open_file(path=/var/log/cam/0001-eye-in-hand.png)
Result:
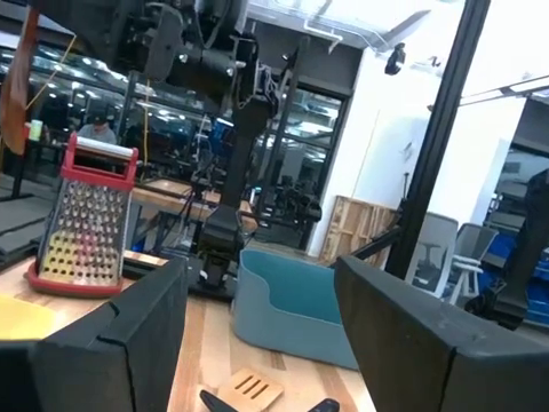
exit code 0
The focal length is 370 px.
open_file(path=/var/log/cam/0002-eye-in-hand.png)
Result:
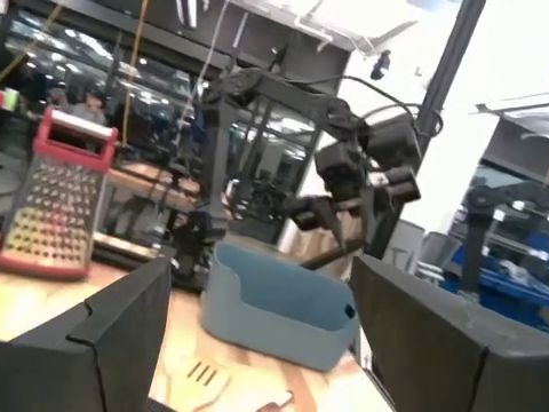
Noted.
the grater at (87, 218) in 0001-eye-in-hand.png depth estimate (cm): 61
